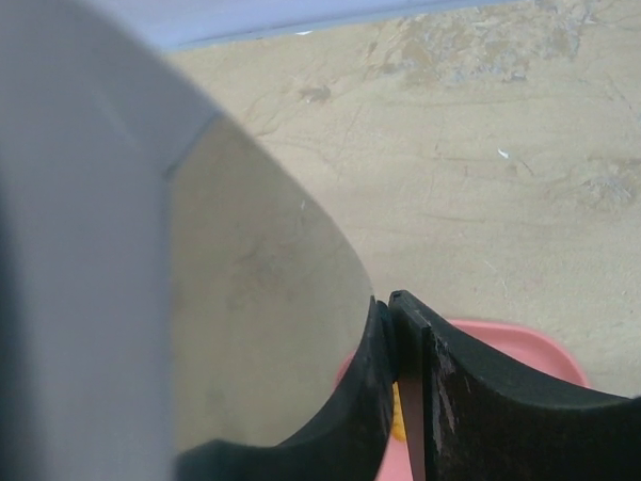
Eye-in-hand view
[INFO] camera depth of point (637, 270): 25 cm.
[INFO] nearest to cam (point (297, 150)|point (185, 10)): Point (297, 150).
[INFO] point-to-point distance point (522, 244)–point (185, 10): 32 cm.
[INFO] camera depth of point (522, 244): 26 cm.
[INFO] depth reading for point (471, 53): 34 cm.
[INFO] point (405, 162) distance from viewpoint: 30 cm.
